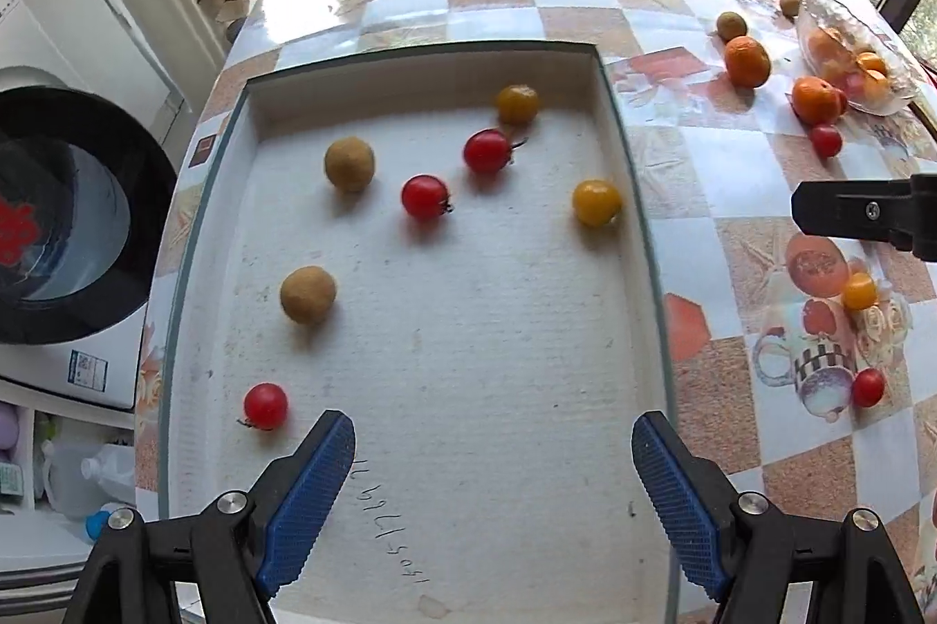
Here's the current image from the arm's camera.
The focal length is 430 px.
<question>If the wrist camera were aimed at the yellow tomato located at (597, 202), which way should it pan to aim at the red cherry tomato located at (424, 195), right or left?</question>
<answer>Left</answer>
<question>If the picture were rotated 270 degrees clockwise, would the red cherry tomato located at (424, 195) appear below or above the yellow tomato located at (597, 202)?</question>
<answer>Below</answer>
